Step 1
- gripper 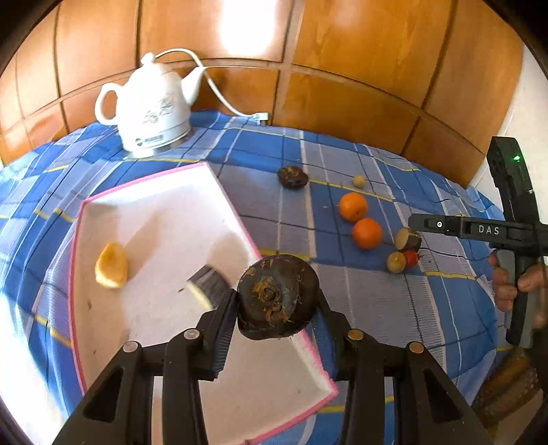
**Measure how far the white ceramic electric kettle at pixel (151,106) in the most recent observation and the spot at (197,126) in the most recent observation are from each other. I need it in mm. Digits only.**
160

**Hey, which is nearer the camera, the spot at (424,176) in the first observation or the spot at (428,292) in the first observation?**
spot at (428,292) in the first observation

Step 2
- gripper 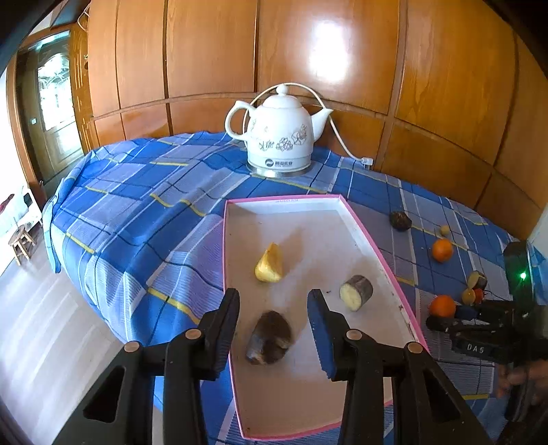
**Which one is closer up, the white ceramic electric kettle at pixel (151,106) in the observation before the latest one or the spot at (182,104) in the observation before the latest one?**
white ceramic electric kettle at pixel (151,106) in the observation before the latest one

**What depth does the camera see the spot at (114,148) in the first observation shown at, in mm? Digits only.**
324

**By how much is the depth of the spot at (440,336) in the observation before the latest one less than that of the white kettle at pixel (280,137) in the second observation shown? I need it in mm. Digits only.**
198

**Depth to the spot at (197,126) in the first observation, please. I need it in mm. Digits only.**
407

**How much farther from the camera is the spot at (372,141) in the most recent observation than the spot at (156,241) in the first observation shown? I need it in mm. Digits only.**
278

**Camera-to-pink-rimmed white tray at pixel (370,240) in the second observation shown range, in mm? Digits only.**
259

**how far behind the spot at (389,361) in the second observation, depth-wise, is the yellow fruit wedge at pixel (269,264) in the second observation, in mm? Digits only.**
152

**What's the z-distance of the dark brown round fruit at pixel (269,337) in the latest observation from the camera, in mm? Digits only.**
166

